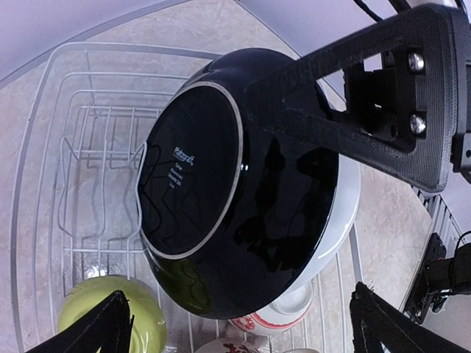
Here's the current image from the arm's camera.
Looking down the gripper's axis, the fingertips are behind the lime-green bowl at column 149, row 330 by 4.7 cm.
The hand-frame displacement from the fingertips to the rack at column 82, row 120 is 20.1 cm left, 2.3 cm up and 23.6 cm forward.
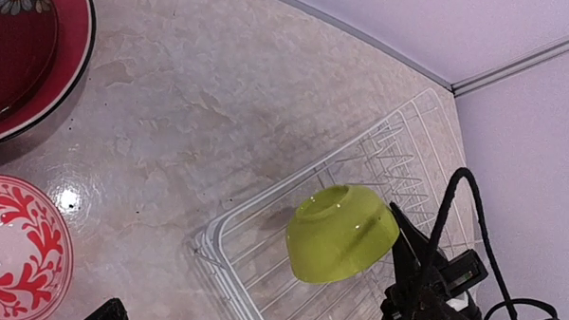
Looking down the gripper's axis, the fingertips are behind the red flowered plate at column 17, row 256 by 9.5 cm.
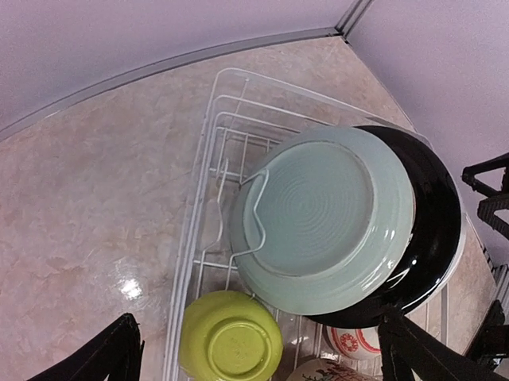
Looking down the gripper's axis, the fingertips are behind the lime-green bowl at column 231, row 340 by 8.0 cm.
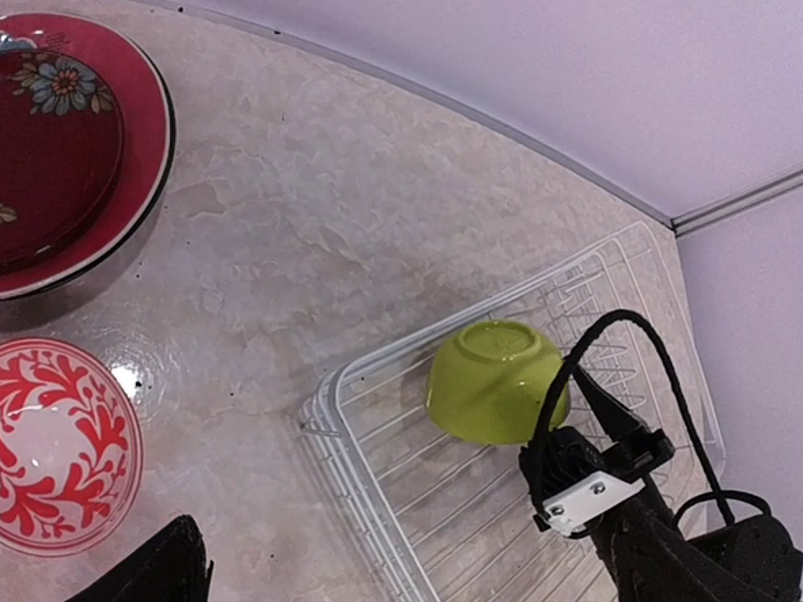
Looking down the gripper's axis, the fingertips are behind the small bowl at column 492, row 373 by 18.7 cm.
